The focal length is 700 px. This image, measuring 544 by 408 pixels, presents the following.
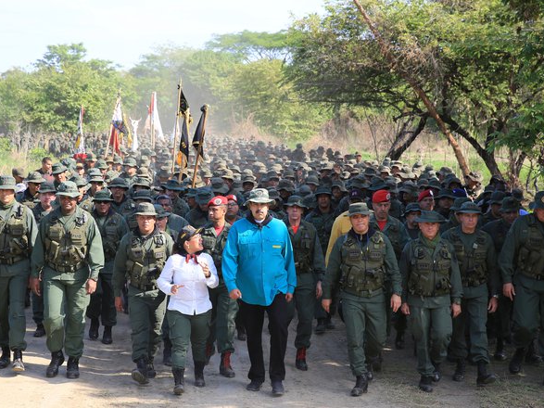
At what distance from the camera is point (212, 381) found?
766cm

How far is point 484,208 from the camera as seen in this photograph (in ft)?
35.6

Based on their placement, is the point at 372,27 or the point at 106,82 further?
the point at 106,82

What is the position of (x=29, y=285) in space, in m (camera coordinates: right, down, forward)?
(-2.83, 0.94, 8.08)

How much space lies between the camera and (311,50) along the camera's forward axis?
19134 mm

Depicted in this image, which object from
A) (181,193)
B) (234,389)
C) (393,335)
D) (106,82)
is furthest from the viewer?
(106,82)

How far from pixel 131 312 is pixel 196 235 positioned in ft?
3.98

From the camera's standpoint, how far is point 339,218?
8.80 meters

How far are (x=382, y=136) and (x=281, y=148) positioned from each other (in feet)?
26.6

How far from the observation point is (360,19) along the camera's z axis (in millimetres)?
18361

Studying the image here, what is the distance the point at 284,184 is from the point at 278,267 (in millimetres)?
5261

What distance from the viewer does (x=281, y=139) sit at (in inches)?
2071

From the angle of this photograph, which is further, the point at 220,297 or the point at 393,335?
the point at 393,335

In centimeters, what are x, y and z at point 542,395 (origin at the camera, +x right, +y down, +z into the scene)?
(287, 203, 739)

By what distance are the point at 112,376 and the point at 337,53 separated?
42.5 ft

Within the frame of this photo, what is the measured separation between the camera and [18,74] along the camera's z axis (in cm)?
6249

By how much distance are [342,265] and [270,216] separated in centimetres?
96

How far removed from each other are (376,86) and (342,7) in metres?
2.47

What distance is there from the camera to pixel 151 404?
270 inches

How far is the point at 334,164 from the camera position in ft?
65.7

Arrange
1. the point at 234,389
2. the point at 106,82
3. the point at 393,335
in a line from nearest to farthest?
the point at 234,389 < the point at 393,335 < the point at 106,82

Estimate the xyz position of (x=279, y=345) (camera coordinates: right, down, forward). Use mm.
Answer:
(77, 1473, 7255)

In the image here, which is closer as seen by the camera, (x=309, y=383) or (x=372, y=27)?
(x=309, y=383)
